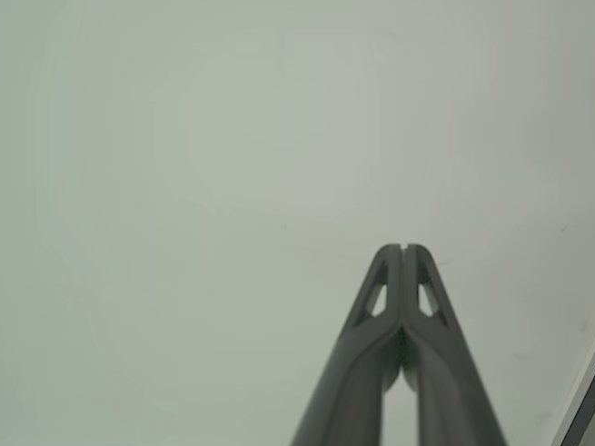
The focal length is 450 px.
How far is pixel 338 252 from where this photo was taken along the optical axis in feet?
2.197

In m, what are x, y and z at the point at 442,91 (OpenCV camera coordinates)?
(0.175, -0.163, 0.522)

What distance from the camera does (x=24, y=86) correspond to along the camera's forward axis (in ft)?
1.993

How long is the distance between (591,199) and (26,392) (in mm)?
1021

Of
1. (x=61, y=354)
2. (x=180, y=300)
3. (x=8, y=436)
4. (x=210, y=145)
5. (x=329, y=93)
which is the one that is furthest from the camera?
(x=8, y=436)

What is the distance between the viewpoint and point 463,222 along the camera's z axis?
60.9cm

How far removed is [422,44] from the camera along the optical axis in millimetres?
499

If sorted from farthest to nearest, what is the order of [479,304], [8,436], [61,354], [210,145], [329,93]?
[8,436] → [61,354] → [479,304] → [210,145] → [329,93]

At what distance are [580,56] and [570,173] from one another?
156 mm

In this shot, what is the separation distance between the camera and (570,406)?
0.772 metres

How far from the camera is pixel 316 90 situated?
1.803 ft

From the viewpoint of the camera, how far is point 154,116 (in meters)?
0.603

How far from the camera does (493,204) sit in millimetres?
588

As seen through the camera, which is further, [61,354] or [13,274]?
[61,354]

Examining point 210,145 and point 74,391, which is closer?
point 210,145

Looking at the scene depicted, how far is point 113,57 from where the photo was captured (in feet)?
1.877

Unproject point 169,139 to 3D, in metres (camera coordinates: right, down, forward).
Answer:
(-0.157, -0.106, 0.616)

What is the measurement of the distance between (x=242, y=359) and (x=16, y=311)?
35.4cm

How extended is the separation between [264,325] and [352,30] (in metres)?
0.482

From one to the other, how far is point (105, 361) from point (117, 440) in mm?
229

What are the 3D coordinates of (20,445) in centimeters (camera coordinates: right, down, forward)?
(-54.5, 44.6, 100.7)

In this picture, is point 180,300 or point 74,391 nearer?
point 180,300

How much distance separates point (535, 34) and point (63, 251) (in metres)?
0.709
